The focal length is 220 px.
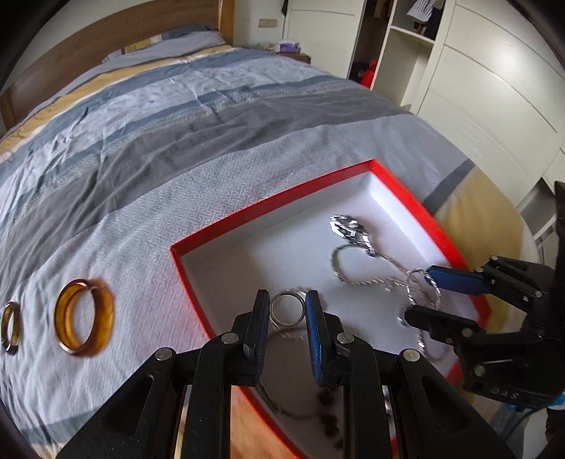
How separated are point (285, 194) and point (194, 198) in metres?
0.098

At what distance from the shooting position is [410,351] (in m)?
0.065

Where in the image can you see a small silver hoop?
(287, 323)

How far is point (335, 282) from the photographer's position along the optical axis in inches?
6.79

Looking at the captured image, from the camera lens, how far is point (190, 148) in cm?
24.6

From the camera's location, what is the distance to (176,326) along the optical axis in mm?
138

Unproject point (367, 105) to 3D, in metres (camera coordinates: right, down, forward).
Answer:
(0.182, -0.305, 0.397)

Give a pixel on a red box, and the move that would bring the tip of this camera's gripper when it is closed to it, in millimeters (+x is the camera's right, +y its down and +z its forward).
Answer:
(268, 208), offset (-14, -59, 36)

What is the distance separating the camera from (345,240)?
0.193 metres

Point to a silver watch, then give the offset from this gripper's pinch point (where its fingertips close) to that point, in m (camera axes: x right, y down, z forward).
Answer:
[349, 230], offset (0.056, -0.044, 0.058)

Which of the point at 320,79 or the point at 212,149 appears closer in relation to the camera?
the point at 212,149

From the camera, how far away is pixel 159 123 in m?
0.294

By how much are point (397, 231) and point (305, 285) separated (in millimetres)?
117

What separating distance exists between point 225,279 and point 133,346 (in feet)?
0.314

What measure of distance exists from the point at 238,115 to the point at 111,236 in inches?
10.22

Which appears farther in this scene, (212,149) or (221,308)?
(212,149)

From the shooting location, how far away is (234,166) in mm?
226

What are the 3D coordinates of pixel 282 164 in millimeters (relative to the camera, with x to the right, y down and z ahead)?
(-5, -85, 233)

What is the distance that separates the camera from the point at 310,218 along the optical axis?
0.198 meters

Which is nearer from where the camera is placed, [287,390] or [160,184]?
[287,390]
